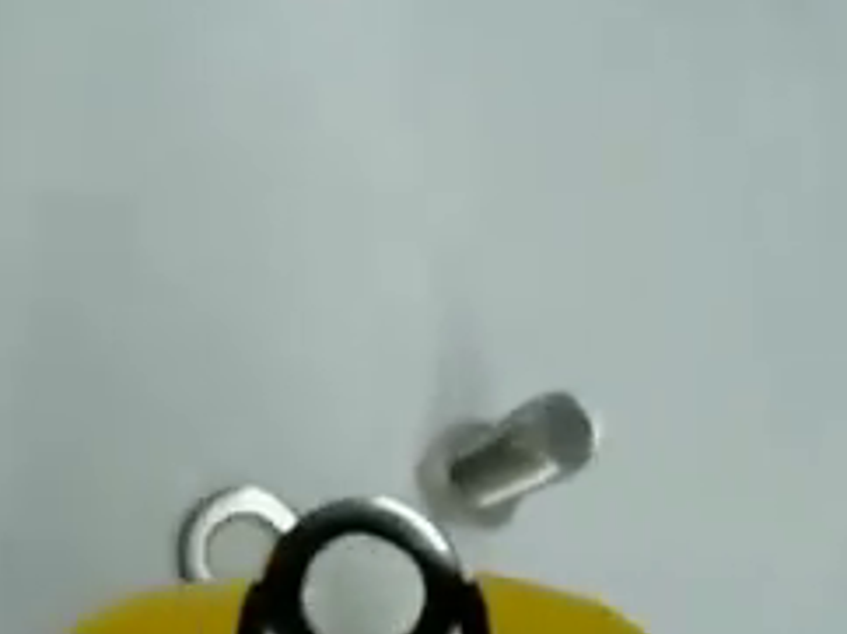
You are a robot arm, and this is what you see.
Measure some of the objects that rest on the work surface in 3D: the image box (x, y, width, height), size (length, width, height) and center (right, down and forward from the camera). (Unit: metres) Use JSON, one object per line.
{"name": "silver metal bolt", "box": [424, 392, 174, 130], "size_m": [0.028, 0.019, 0.066], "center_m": [0.019, 0.036, 0.183]}

